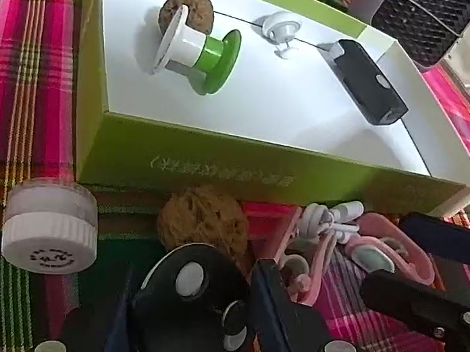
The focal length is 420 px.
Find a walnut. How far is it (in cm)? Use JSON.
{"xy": [200, 220], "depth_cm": 12.7}
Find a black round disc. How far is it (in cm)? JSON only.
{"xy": [185, 336], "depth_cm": 11.0}
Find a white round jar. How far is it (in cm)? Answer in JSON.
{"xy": [50, 227], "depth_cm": 10.0}
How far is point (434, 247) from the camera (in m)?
0.188
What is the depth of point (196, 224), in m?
0.127
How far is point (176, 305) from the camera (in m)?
0.109
